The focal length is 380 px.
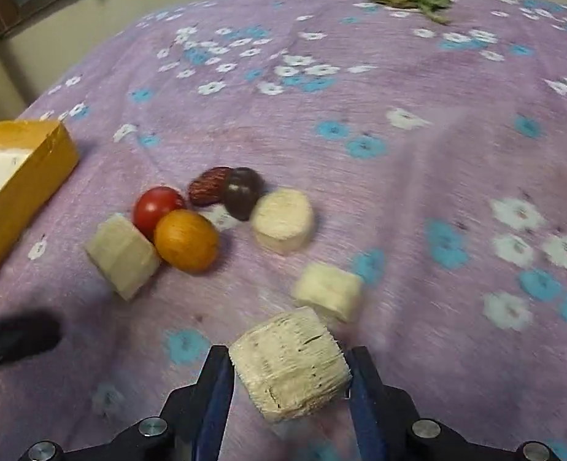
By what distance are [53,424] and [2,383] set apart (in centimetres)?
5.6

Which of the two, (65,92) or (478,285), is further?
(65,92)

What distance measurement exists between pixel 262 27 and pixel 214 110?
199 millimetres

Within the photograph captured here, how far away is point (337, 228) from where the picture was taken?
18.3cm

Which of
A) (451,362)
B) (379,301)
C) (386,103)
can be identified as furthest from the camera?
(386,103)

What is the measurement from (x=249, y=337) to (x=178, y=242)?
0.240ft

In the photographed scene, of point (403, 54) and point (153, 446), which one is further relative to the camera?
point (403, 54)

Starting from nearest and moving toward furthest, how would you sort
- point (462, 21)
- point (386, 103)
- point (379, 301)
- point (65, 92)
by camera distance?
point (379, 301), point (386, 103), point (462, 21), point (65, 92)

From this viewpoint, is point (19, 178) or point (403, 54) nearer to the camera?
point (19, 178)

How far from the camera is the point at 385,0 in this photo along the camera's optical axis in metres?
0.398

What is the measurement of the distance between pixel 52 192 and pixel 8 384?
16.3cm

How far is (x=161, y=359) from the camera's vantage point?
0.510ft

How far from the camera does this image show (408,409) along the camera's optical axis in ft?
0.266

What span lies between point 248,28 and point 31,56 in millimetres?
1752

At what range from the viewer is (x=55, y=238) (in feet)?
0.757

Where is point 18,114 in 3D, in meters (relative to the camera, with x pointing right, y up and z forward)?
(-1.371, 0.631, 1.543)

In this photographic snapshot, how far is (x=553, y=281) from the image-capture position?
0.139 meters

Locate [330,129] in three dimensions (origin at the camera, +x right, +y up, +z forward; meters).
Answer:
(0.030, 0.065, 0.237)

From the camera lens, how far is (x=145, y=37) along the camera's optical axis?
0.458 meters

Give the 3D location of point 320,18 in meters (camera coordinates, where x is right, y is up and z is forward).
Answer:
(0.043, 0.253, 0.397)

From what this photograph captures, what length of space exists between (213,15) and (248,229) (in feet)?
1.386

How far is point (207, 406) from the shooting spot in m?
0.082

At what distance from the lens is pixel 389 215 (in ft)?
0.595
